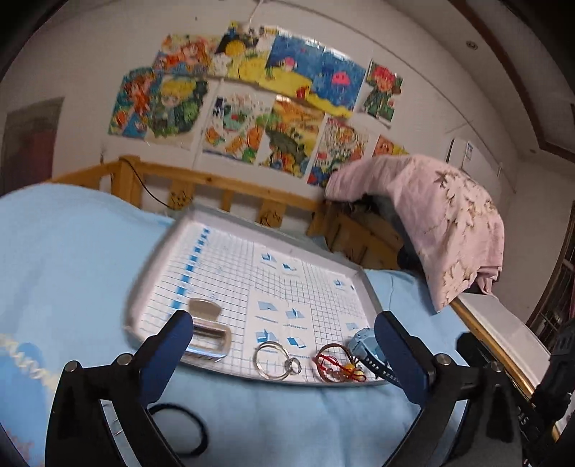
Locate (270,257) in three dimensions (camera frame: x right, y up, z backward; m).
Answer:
(-0.024, -0.011, -0.372)

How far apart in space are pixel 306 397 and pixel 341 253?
863 mm

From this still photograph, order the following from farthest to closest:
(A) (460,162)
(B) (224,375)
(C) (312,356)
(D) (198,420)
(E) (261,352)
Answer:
(A) (460,162)
(C) (312,356)
(E) (261,352)
(B) (224,375)
(D) (198,420)

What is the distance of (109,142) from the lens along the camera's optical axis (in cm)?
76.8

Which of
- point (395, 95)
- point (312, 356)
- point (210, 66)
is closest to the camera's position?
point (312, 356)

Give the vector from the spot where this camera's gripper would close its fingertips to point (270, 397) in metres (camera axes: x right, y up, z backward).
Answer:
(-0.015, -0.117, -0.063)

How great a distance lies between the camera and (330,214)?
1.092 metres

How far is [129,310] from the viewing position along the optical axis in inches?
6.48

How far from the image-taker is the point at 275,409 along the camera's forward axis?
0.183 meters

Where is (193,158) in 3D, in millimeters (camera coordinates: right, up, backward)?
(-435, 440, -929)

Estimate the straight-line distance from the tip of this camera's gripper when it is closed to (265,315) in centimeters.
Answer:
15.4

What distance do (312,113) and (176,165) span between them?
710 millimetres

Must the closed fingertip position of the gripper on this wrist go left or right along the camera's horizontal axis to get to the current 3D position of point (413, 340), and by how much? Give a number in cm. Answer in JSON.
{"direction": "right", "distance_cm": 5.5}

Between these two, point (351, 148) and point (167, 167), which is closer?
point (167, 167)

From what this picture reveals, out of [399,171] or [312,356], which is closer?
[312,356]

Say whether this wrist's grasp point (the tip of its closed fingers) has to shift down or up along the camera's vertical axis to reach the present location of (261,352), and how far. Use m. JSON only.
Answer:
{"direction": "down", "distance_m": 0.079}

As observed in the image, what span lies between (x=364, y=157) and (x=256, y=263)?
1027mm

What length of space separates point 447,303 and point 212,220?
50.2 centimetres

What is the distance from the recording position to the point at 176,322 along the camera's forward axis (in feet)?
0.299

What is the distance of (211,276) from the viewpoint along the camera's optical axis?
28.0 cm

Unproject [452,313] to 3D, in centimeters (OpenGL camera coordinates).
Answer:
(38.3, -14.3, -38.1)

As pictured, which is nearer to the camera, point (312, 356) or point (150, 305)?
point (150, 305)

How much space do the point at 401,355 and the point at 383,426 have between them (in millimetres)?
204

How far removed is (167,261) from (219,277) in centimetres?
7.4

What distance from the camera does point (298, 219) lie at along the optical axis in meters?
1.150

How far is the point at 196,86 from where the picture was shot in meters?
0.765

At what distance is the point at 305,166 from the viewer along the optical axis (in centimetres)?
105.6
